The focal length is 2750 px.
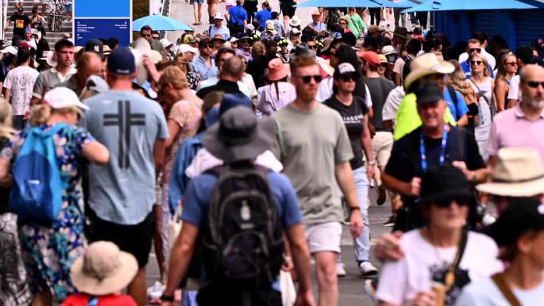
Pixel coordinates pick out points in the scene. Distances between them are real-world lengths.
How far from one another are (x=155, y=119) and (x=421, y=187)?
5907mm

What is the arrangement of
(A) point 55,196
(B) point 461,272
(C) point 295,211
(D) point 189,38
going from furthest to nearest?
(D) point 189,38 → (A) point 55,196 → (C) point 295,211 → (B) point 461,272

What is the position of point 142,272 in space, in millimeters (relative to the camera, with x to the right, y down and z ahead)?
(-816, 751, 17299)

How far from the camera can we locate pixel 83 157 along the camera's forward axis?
15.7 meters

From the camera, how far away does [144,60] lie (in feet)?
75.4

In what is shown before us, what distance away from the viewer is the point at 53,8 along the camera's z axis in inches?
3067

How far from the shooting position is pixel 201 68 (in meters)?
38.8

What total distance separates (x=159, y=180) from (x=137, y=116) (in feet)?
13.8

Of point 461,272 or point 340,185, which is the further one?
point 340,185

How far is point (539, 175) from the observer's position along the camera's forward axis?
12371mm

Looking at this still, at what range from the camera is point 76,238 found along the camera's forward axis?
51.5ft

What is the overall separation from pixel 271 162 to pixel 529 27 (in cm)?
4582

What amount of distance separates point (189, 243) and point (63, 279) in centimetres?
308

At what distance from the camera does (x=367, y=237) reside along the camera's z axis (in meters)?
23.6

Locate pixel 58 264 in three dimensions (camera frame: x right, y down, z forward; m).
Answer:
(-1.21, 0.63, 15.56)

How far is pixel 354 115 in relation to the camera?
891 inches

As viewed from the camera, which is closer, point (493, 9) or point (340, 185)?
point (340, 185)

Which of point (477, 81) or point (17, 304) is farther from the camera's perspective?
point (477, 81)

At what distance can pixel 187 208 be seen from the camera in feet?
41.5

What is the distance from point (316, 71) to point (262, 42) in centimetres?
2099

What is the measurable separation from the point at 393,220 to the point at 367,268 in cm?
242

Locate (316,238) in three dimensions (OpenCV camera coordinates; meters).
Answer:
(0.28, 0.53, 17.14)

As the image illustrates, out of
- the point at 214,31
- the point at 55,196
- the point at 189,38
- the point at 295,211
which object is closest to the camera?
the point at 295,211
